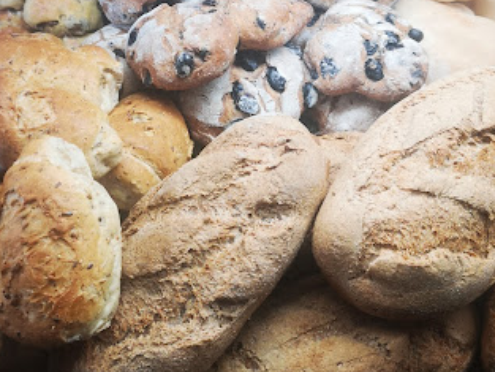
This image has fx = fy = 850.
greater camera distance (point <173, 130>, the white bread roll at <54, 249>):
Point <173, 130>
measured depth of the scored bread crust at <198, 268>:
52.7 centimetres
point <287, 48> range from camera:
61.2 centimetres
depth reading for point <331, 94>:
59.5 centimetres
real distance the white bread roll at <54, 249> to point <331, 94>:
22.1 centimetres
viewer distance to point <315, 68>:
59.6 centimetres
